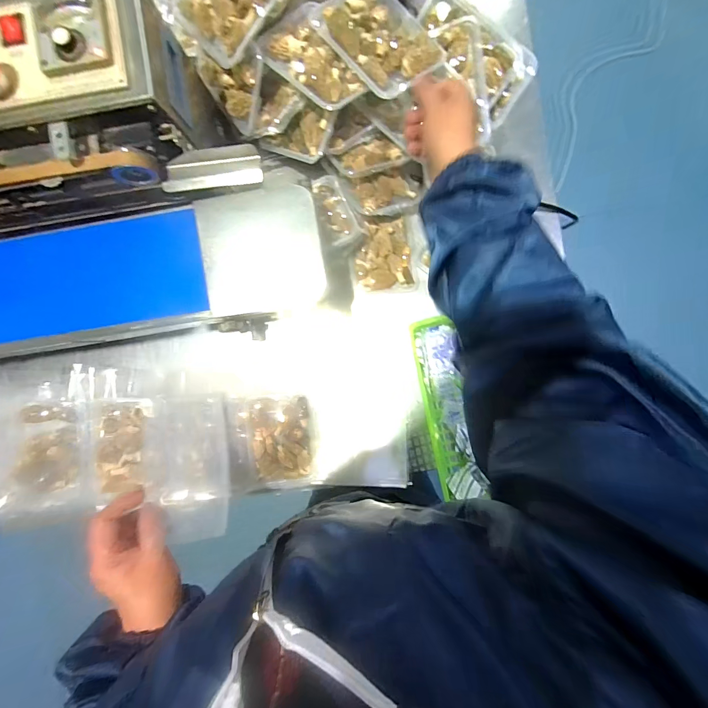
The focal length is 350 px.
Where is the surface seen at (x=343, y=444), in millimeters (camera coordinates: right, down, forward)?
(-18, 162, 628)

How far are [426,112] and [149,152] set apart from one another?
0.32 metres

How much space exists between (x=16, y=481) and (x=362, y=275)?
0.67 metres

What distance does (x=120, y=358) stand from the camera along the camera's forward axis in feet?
2.13

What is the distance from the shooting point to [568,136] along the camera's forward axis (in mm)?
1281

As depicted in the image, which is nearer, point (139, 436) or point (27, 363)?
point (139, 436)

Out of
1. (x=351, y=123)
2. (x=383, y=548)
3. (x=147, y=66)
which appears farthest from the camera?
(x=351, y=123)

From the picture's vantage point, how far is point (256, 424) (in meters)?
0.58

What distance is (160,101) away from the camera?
382 mm

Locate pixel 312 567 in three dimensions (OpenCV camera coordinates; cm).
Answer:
(-2.9, 14.6, 24.1)

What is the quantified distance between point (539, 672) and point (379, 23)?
25.42 inches

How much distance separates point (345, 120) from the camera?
0.55 metres

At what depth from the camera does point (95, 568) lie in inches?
13.33

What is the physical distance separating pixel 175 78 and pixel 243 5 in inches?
5.05

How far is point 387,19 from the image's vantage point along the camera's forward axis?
0.46 meters

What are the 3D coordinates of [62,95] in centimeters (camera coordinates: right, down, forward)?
(-30.2, -26.8, 36.4)

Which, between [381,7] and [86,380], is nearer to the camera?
[381,7]

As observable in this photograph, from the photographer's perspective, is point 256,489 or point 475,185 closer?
point 475,185

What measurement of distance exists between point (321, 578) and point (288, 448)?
0.38 meters

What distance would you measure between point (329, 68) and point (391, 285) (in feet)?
1.02

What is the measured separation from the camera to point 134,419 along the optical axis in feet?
1.77

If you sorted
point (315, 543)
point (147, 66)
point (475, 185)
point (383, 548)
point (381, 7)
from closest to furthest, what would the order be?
point (383, 548) < point (315, 543) < point (475, 185) < point (147, 66) < point (381, 7)

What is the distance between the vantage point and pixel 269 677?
0.18 meters
